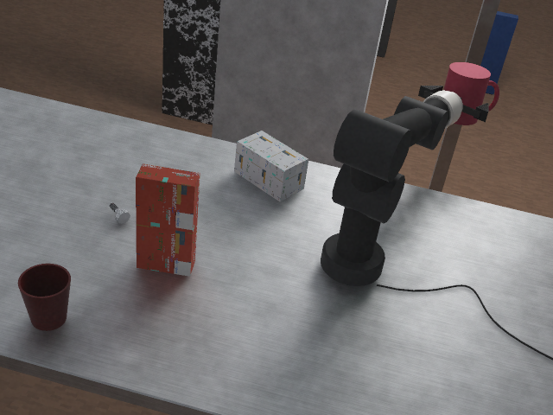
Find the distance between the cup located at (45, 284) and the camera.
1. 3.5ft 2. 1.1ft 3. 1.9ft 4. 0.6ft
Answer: 1. 3.5ft
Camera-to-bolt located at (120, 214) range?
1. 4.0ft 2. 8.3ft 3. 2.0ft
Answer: 1. 4.0ft
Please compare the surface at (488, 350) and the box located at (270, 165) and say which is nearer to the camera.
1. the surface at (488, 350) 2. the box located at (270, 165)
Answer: 1. the surface at (488, 350)
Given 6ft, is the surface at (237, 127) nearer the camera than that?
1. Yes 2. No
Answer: 2. No
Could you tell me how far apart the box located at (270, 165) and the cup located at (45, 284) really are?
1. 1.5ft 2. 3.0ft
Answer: 1. 1.5ft
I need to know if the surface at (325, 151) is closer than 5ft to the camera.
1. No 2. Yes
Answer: 1. No
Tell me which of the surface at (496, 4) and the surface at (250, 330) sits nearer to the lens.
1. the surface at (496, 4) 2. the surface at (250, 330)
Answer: 2. the surface at (250, 330)
